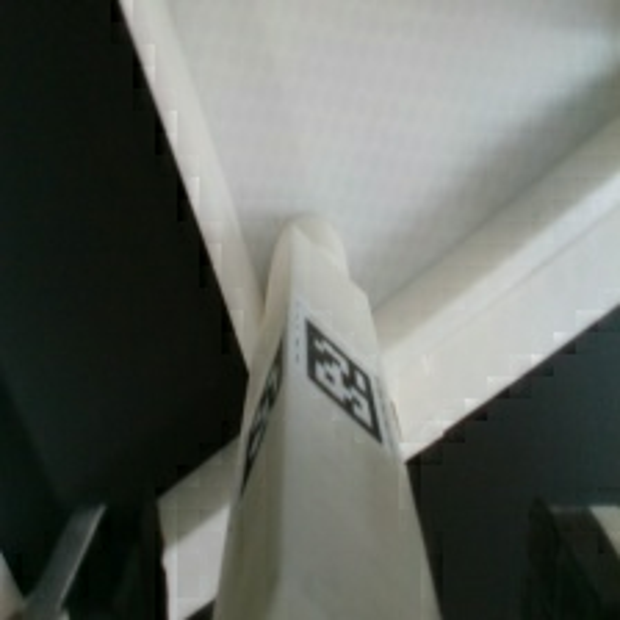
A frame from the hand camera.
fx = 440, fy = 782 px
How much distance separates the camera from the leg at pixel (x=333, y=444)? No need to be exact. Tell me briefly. The camera is 87 millimeters from the leg at pixel (x=333, y=444).
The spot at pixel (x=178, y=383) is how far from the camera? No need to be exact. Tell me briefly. Somewhere near 196 millimeters.
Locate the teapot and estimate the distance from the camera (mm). I don't see a teapot.
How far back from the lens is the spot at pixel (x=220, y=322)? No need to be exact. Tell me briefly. It's 190 millimeters away.
